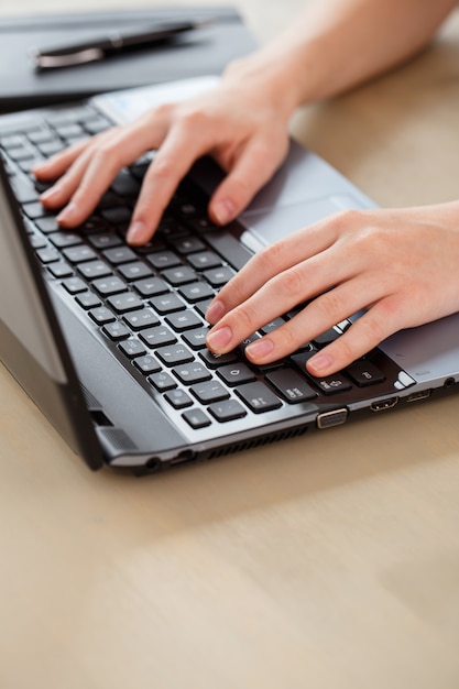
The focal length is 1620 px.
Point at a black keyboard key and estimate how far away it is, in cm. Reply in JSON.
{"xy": [291, 385], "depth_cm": 77.9}
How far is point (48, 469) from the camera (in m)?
0.765
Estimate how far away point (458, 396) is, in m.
0.808
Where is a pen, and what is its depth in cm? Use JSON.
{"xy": [110, 44], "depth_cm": 111.7}
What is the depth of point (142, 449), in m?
0.744
